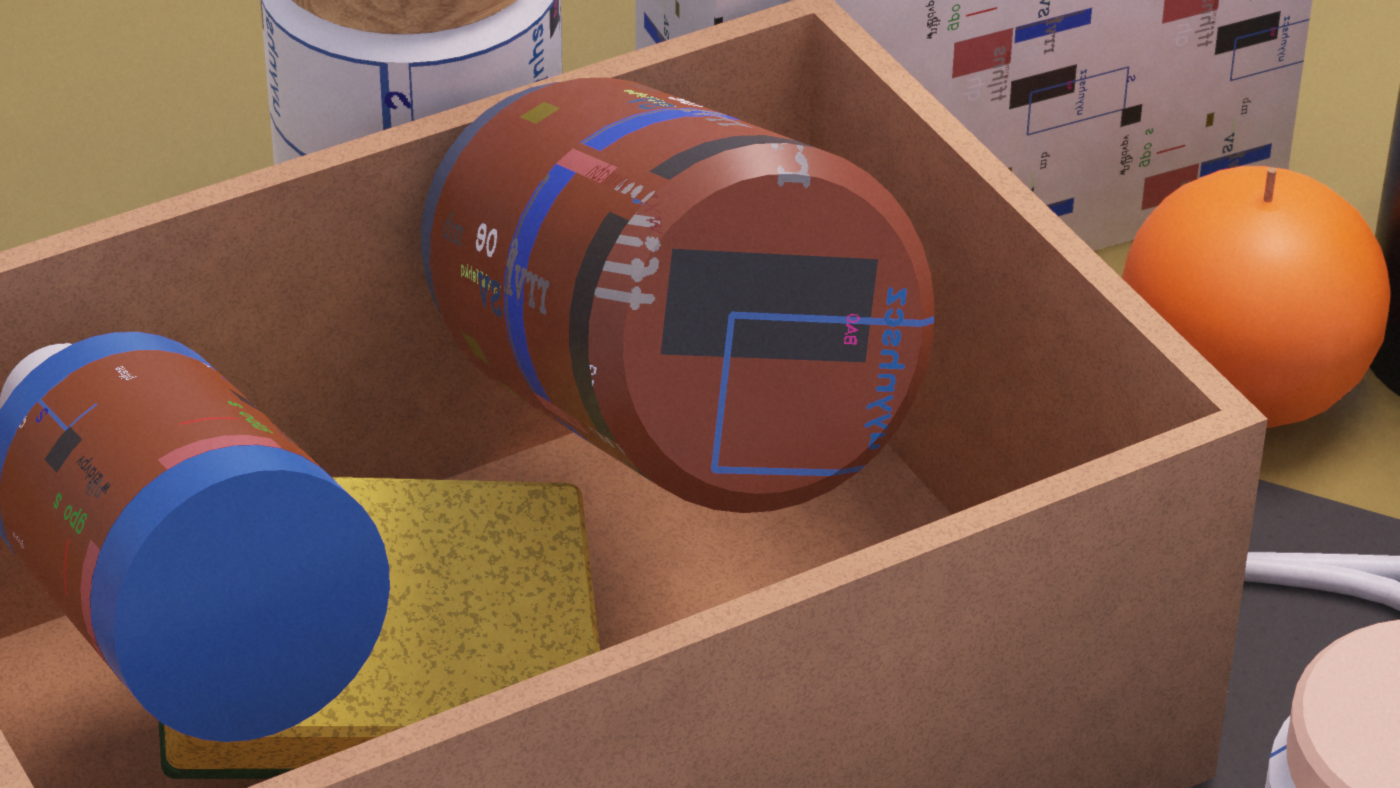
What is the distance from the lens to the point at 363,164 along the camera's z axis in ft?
2.992

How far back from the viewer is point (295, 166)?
0.907 metres

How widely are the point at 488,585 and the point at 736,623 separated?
118 millimetres

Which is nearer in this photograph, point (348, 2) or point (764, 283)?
point (764, 283)

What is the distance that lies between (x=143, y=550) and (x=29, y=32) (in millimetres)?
440

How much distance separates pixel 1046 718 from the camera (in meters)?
0.862

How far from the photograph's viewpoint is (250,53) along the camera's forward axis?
1.152m

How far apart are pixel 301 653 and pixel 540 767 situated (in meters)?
0.058

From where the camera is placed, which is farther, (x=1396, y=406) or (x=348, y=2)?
(x=1396, y=406)

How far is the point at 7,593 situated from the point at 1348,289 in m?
0.366

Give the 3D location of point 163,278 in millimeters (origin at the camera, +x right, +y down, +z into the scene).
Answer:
(-134, -29, 901)

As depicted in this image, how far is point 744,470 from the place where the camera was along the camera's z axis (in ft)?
2.683

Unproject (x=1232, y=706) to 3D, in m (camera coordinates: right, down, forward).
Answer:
(0.138, 0.081, 0.933)

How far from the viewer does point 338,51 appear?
0.923 meters

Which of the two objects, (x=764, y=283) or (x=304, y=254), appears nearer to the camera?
(x=764, y=283)

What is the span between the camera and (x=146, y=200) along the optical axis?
1.093 m

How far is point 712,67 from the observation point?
0.953 meters
